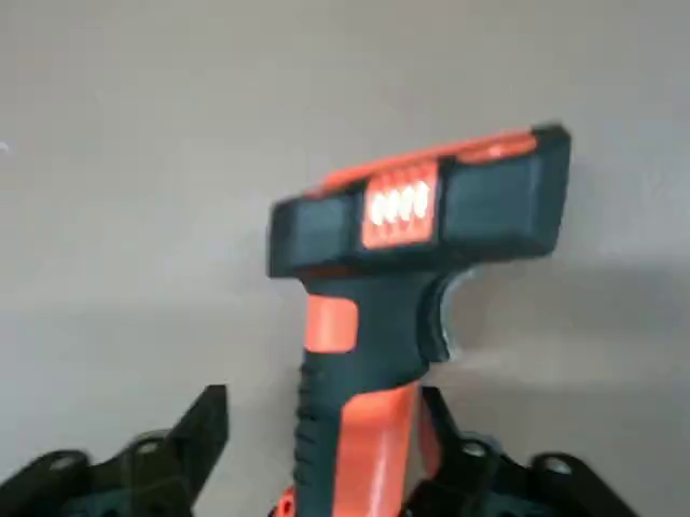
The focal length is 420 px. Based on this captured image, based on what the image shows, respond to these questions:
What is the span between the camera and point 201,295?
21.2cm

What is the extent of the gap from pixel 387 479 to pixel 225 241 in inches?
5.23

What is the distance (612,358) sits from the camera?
6.87 inches

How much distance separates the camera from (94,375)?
22.4 centimetres

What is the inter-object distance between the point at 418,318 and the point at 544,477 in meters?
0.055

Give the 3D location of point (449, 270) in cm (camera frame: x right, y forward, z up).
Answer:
(3.0, 12.2, -0.2)

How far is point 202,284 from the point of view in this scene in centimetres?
21.2

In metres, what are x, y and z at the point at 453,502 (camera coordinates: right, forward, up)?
(0.020, 0.077, -0.044)

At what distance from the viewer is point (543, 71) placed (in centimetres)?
18.1

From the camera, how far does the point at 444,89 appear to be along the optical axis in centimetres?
18.9

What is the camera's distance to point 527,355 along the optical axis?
181mm

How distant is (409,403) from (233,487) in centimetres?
12.4

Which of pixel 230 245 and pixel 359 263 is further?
pixel 230 245

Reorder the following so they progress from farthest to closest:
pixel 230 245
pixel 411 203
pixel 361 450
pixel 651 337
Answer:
pixel 230 245, pixel 651 337, pixel 361 450, pixel 411 203

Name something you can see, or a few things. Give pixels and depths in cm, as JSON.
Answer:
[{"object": "orange-black handheld scanner", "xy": [415, 249], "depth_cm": 11.2}]

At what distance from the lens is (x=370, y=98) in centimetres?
19.6

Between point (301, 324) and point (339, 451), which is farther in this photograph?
point (301, 324)

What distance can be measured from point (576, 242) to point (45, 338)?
275 mm
